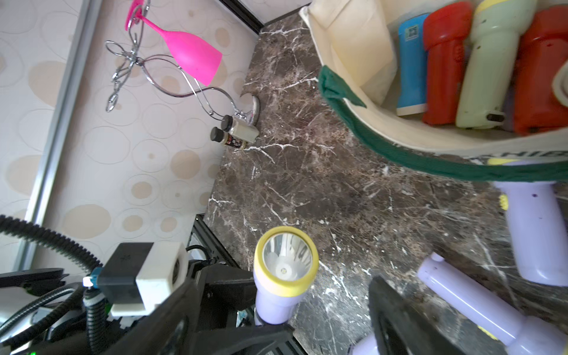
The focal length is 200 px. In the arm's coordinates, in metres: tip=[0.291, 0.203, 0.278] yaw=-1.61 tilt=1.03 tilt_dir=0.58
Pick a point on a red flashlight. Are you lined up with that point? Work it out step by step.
Red flashlight: pixel (448, 22)
Spot straight below the gripper: (416, 261)
Offset right in the picture ≈ 0.092 m
Offset up in the picture ≈ 0.241 m
Picture right, in the arm's axes = (cos(yaw), sin(yaw)) = (cos(-1.61), sin(-1.61)) = (-0.039, -0.999)
Picture up, in the arm's axes = (-sin(yaw), cos(yaw)) = (0.999, -0.039)
Move = offset right × picture right + offset up × picture up = 0.092 × (-0.039, -0.999) + 0.241 × (0.999, -0.039) = (0.237, -0.101) m
Goal = tip + move = (0.291, 0.203) + (0.237, -0.101) = (0.528, 0.102) m
Distance to move = √(0.237² + (-0.101)²) = 0.258 m
Lined up (within 0.02 m)? 0.258 ≥ 0.02, so no
